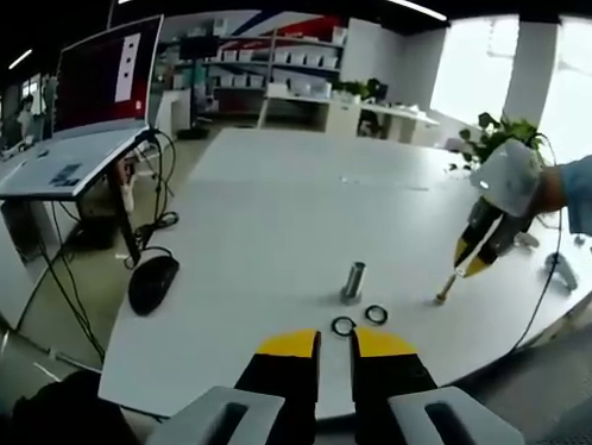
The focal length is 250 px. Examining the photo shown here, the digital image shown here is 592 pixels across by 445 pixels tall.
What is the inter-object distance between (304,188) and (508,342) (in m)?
0.58

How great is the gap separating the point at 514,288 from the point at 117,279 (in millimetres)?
1864

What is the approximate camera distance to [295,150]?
0.91m

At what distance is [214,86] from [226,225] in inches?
181.82

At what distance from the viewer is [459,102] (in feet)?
8.91

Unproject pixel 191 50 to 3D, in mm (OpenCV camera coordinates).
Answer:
(-1553, -2371, 2726)

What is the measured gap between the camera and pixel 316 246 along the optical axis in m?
0.46

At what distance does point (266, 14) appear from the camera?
372.7 cm

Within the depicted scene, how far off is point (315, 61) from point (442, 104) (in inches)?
100.98

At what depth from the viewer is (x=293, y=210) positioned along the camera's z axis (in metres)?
0.56

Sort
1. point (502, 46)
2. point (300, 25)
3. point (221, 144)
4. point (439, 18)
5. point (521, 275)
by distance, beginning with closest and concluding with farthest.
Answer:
point (521, 275) → point (221, 144) → point (502, 46) → point (439, 18) → point (300, 25)

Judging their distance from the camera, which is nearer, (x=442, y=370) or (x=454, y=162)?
(x=442, y=370)

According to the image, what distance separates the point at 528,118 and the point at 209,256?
3.01 metres

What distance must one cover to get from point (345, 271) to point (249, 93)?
488.8 cm

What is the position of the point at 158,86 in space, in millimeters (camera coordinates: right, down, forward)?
(-2369, -2212, 3305)

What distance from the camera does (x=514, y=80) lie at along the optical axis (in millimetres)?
1670

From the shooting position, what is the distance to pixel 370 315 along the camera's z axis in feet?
1.10

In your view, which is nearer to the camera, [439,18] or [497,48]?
[497,48]

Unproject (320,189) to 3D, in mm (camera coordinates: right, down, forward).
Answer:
(63, -86, 656)

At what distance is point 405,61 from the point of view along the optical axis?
3.98 meters

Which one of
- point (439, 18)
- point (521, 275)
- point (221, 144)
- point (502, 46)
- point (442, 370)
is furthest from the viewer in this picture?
point (439, 18)

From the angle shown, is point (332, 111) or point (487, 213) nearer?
point (487, 213)

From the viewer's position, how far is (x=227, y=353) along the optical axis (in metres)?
0.27
